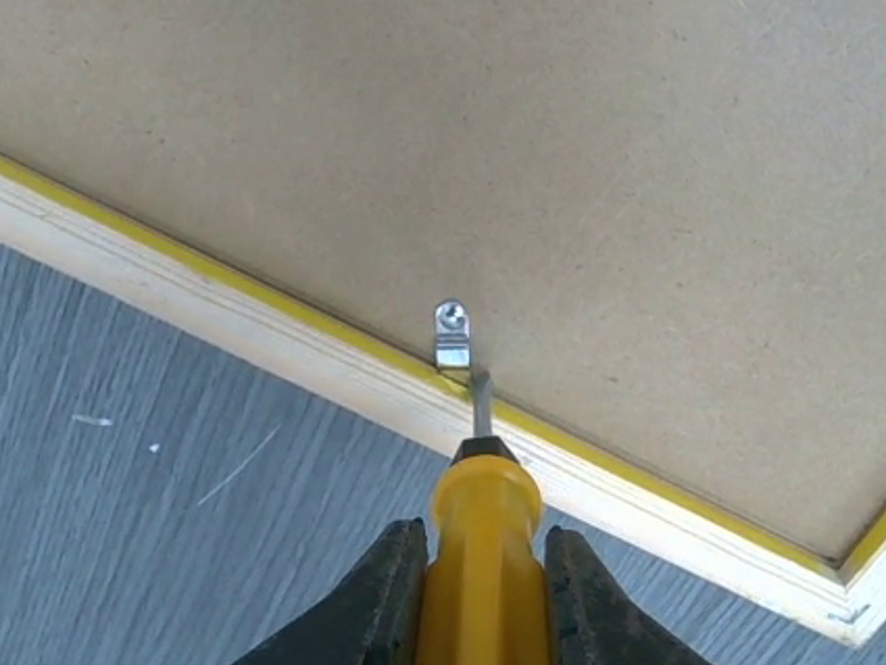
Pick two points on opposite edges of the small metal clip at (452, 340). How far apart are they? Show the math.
Physical size ≈ 1.7 cm
Edges: (452, 299), (452, 370)
Size in the image = 370 − 299 = 71 px
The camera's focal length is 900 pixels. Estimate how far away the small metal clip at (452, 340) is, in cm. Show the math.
Depth = focal length × physical size ÷ size in the image = 900 × 1.7 ÷ 71 = 21.5 cm
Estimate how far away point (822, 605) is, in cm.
22.5
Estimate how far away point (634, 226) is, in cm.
19.9
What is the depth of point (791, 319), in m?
0.20
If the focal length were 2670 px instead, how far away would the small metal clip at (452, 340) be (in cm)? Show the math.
Depth = focal length × physical size ÷ size in the image = 2670 × 1.7 ÷ 71 = 63.9 cm
